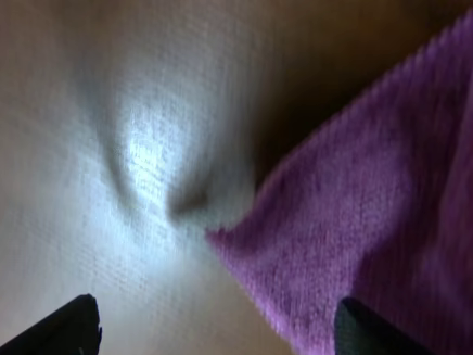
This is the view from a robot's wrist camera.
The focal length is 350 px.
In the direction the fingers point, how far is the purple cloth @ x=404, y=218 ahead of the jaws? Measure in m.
0.010 m
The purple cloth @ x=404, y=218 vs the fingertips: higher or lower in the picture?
higher
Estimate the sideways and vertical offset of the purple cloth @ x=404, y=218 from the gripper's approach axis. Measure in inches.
2.0 in to the right and 1.1 in up
